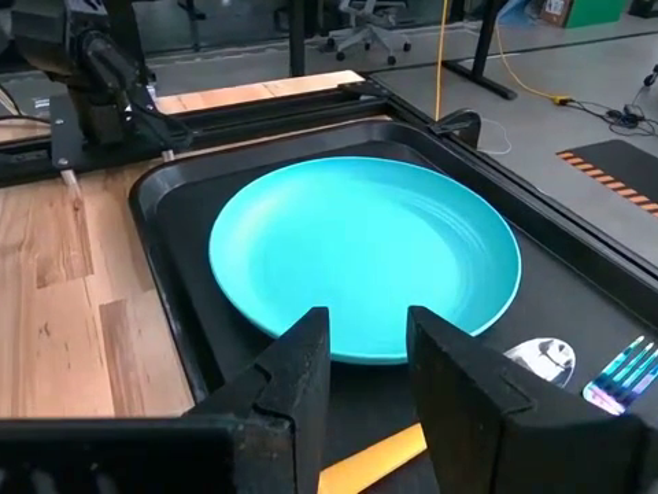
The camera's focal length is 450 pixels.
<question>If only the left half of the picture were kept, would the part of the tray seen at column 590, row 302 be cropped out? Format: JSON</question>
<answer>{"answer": "yes"}</answer>
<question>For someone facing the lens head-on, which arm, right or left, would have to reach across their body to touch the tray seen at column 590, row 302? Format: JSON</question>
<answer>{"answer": "right"}</answer>
